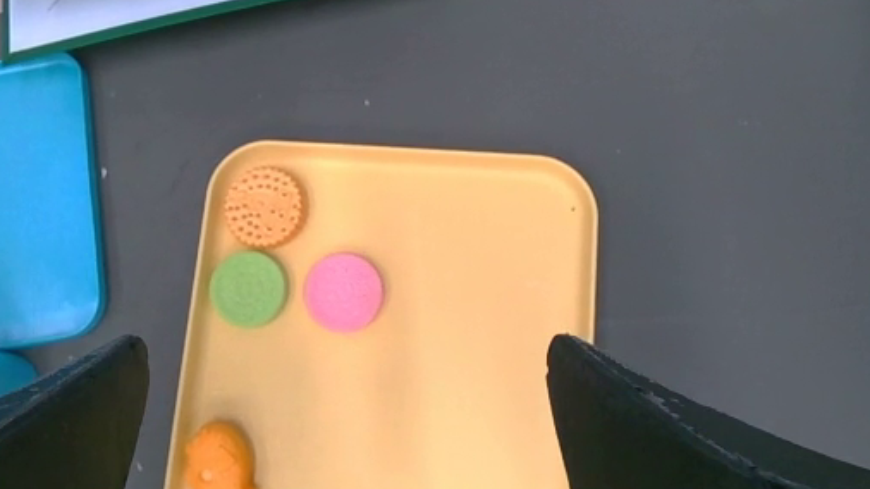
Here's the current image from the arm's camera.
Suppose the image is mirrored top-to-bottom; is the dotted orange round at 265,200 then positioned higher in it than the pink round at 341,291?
No.

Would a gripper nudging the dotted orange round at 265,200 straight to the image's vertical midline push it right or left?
Right.

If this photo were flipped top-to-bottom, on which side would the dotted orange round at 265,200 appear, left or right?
Left.

